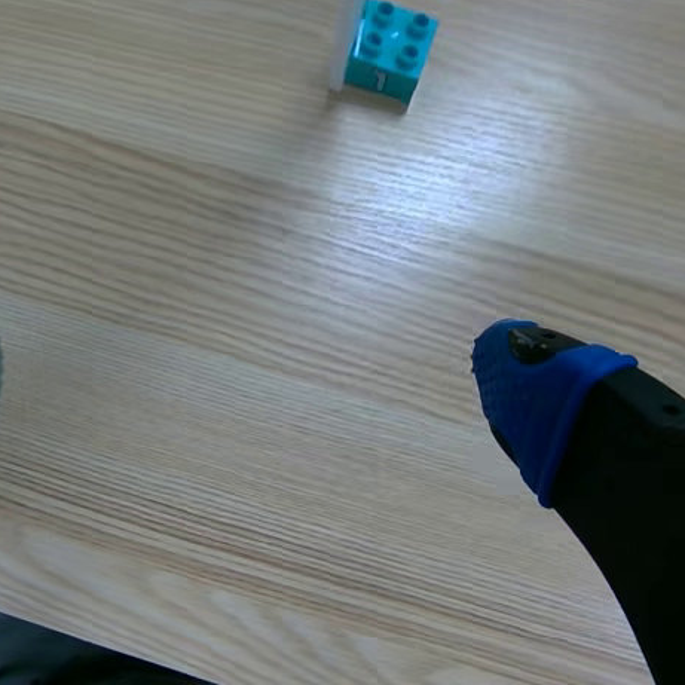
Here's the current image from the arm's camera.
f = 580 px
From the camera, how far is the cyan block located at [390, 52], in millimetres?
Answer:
The camera is 257 mm from the cyan block located at [390, 52].
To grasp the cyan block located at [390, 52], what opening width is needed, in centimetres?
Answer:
Close to 3.2 cm.
